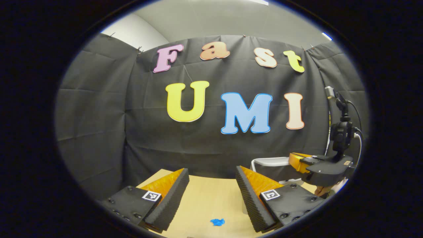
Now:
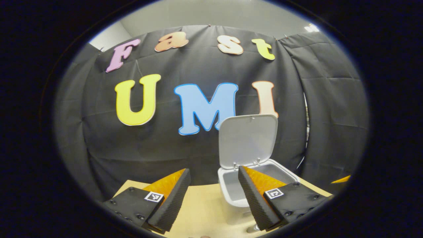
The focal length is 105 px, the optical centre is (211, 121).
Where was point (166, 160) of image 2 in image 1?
[205, 153]
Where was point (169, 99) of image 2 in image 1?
[215, 103]
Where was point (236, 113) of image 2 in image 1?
[269, 120]
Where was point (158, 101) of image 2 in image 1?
[206, 104]
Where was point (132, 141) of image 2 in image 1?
[177, 135]
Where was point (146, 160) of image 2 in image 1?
[187, 152]
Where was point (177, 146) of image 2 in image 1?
[218, 143]
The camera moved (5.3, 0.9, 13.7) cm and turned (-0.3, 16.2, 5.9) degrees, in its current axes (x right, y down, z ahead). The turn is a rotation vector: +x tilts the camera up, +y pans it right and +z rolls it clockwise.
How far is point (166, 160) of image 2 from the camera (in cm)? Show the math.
In image 1: (205, 153)
Lens distortion: too large to triangulate
Depth by eye ≈ 55.8 cm
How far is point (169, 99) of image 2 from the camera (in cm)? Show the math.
In image 1: (215, 103)
Lens distortion: too large to triangulate
Depth by eye ≈ 54.7 cm
